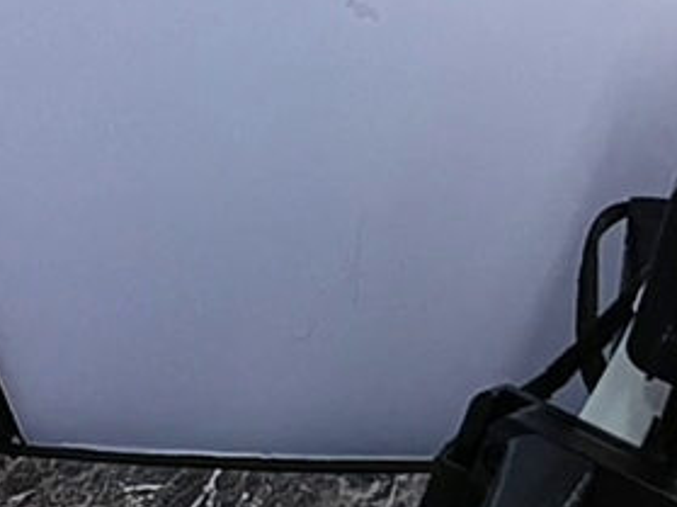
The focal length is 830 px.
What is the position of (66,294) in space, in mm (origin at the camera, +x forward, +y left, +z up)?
(832, 281, -42)

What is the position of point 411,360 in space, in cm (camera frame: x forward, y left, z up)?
(75.9, -6.7, -9.8)

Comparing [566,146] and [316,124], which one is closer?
[566,146]

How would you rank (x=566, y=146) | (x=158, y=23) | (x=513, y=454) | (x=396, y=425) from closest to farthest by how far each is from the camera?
(x=513, y=454)
(x=566, y=146)
(x=158, y=23)
(x=396, y=425)

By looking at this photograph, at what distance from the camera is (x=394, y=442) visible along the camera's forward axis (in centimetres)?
80.7

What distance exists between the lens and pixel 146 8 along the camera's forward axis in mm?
672

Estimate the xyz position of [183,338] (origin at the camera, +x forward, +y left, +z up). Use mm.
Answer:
(815, 154, -84)

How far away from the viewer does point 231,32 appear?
2.178 feet

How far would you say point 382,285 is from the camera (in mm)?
733

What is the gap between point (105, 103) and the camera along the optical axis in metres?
0.722

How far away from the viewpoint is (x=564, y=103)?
62.1 centimetres

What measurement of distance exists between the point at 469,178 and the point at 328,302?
17.8 cm

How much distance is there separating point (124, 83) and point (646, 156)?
0.445m

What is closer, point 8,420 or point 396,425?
point 396,425

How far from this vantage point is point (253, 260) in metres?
0.755

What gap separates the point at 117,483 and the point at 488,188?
448 millimetres

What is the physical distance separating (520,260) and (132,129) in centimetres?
35.9

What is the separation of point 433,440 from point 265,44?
0.406 m

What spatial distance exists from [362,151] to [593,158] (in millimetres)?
187

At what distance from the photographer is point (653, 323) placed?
16.4cm

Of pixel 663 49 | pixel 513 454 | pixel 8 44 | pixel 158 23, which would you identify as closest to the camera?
pixel 513 454

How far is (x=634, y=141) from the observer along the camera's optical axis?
0.618 meters

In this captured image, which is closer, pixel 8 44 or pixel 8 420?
pixel 8 44
